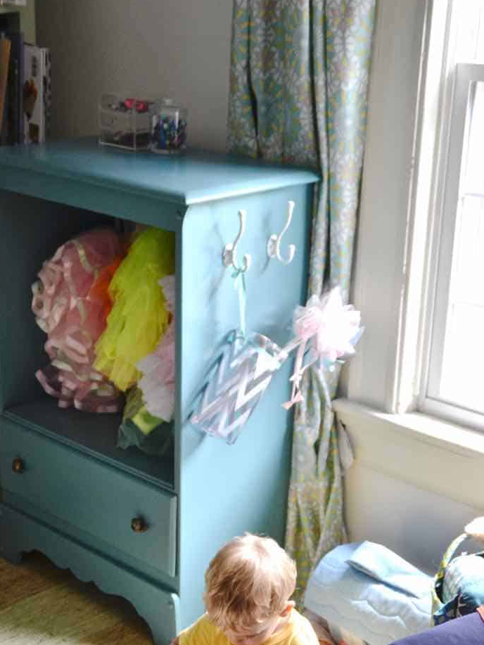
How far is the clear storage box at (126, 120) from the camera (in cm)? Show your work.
Opposite edges: (98, 122), (152, 122)
Physical size ≈ 12.6 cm
Size in the image = 152 - 98 = 54 px
Focal length ≈ 1150 px
Distance = focal length · physical size / size in the image = 1150 · 12.6 / 54 = 268.3 cm
